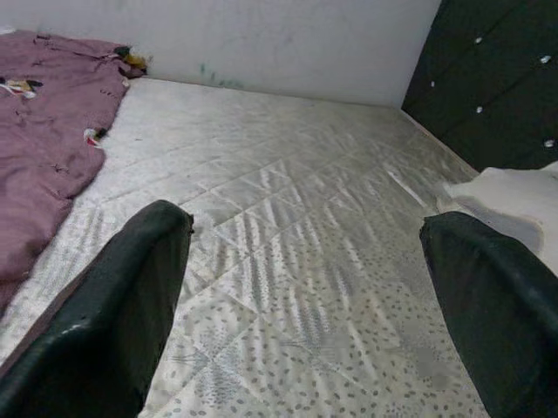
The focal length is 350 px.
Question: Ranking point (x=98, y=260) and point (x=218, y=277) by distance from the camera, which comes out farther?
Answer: Point (x=218, y=277)

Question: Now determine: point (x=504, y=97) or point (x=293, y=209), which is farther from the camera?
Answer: Point (x=504, y=97)

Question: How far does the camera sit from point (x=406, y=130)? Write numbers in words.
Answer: One hundred thirty-three centimetres

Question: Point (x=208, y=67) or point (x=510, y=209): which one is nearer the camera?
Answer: Point (x=510, y=209)

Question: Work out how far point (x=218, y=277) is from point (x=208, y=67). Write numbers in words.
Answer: Ninety-nine centimetres

